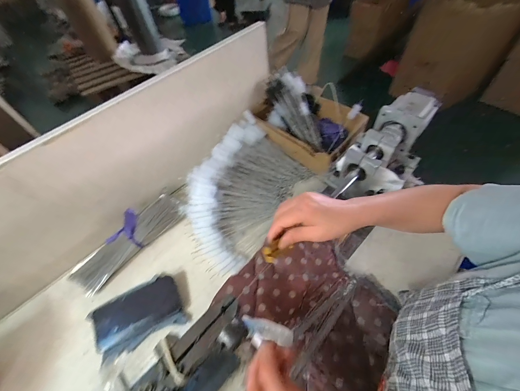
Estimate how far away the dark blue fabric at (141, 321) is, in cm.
45.3
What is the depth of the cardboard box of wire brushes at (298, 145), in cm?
63.1
